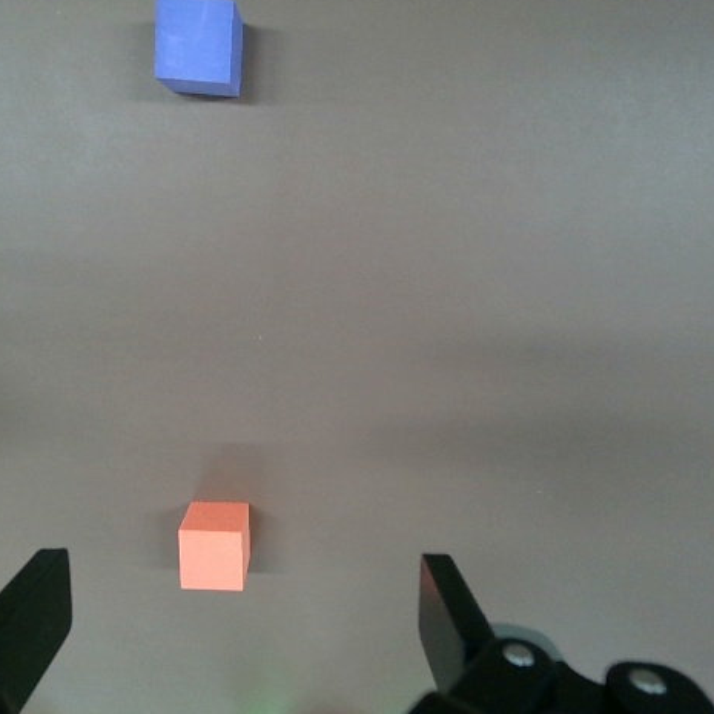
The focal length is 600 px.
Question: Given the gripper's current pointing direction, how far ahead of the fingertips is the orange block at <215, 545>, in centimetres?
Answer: 38.5 cm

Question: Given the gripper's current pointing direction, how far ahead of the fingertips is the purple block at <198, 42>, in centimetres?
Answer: 32.5 cm

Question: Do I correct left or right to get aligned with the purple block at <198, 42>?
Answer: left

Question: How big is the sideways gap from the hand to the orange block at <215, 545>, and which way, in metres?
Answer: 0.056 m left

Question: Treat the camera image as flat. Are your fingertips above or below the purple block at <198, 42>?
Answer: below

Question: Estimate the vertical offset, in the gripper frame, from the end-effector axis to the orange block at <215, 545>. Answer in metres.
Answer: 0.175 m down

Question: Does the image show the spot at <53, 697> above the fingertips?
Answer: no

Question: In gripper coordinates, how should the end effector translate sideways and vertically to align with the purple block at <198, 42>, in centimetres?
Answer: 5.6 cm left, then 26.0 cm up

